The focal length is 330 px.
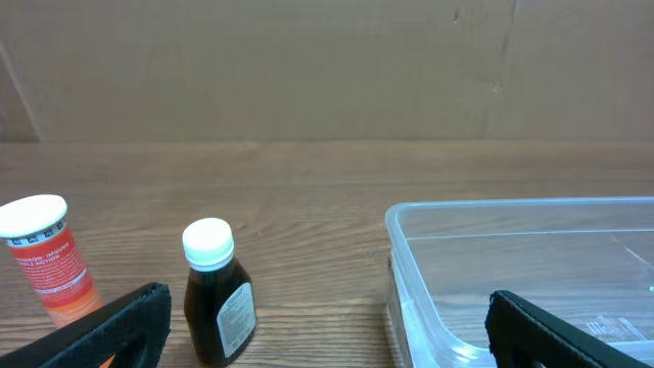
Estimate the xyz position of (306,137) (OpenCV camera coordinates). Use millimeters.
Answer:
(-42, -89, 623)

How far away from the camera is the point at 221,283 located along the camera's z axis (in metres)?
0.21

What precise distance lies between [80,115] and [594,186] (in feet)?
2.78

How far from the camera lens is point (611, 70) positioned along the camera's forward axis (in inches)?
24.08

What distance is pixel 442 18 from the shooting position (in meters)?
0.55

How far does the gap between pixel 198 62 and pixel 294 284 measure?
413mm

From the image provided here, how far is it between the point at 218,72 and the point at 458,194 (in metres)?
0.43

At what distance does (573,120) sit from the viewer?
0.65m

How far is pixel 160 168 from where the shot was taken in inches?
20.13

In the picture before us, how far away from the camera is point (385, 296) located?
0.31 meters

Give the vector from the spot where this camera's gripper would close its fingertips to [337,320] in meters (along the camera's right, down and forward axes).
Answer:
(0.009, 0.083, 0.190)

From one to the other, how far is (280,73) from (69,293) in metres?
0.45

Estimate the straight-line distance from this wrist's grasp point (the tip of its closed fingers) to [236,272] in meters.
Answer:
0.15

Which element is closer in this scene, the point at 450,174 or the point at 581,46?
the point at 450,174

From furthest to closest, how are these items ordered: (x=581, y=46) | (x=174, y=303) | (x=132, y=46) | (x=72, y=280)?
(x=581, y=46), (x=132, y=46), (x=174, y=303), (x=72, y=280)

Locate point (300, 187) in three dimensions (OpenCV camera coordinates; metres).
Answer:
(-0.039, 0.004, 0.473)

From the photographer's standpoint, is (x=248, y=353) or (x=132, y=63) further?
(x=132, y=63)

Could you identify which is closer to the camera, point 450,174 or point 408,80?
point 450,174

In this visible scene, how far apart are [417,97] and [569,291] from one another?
39.5 cm

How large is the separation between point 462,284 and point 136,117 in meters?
0.57

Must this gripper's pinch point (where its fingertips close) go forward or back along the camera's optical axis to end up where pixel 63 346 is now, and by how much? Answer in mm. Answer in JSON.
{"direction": "back", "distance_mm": 36}

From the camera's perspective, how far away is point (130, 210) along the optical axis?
41.3 cm

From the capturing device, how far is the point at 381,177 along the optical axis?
508 millimetres

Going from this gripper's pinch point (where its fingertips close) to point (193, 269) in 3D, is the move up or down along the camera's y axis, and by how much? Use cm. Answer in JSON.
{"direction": "down", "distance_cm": 2.0}

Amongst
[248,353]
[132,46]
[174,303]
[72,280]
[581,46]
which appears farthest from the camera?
[581,46]

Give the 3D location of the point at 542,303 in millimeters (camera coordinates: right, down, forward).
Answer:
(200, 111, 308)

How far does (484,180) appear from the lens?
509 mm
